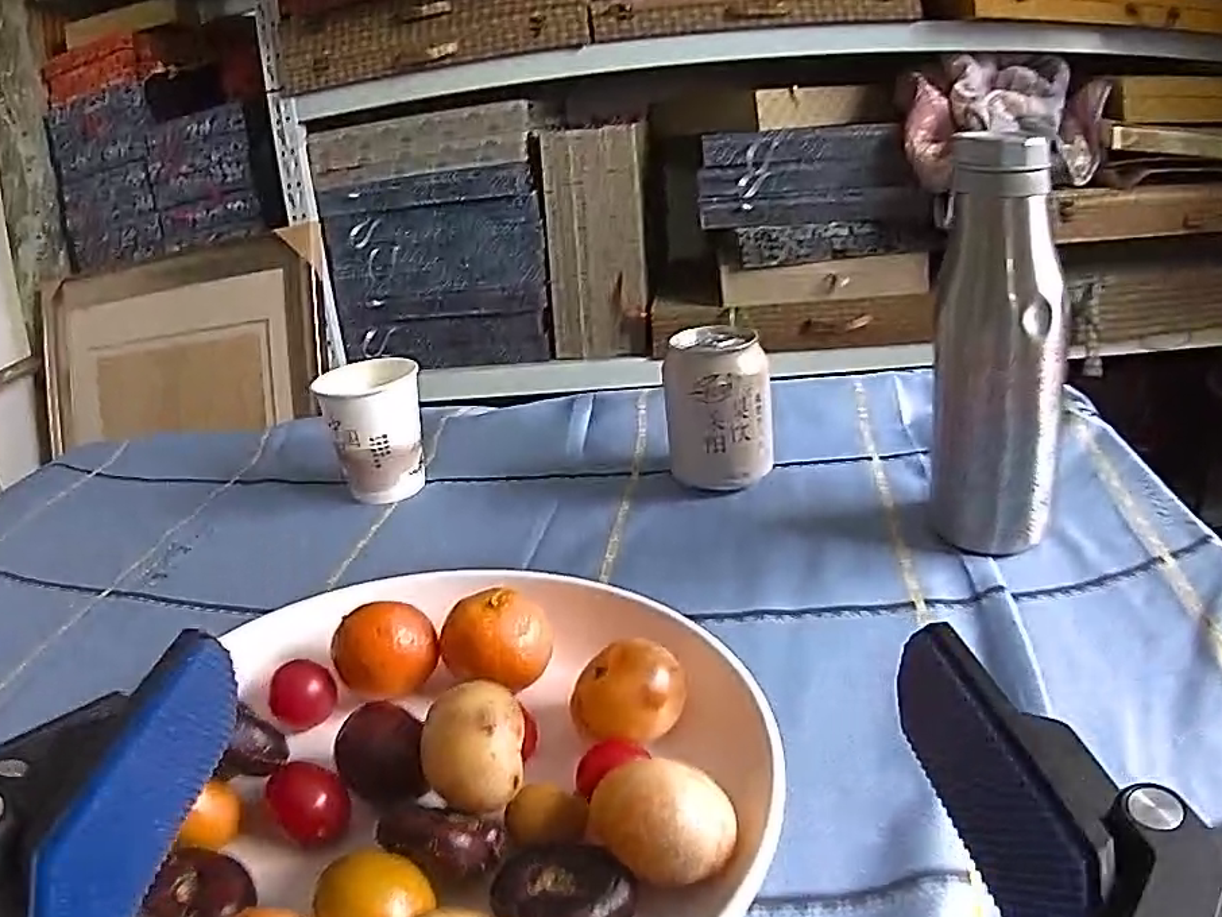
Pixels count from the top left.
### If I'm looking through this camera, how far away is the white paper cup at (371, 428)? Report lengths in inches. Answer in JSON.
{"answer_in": 20.7}

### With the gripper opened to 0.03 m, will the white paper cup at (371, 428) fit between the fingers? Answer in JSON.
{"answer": false}

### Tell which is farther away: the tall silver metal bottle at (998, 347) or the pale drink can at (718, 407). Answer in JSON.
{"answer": "pale drink can"}

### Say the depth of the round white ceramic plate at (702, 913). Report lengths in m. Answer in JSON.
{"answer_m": 0.200}

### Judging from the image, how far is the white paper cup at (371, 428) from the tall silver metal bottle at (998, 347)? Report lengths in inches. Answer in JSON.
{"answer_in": 14.7}

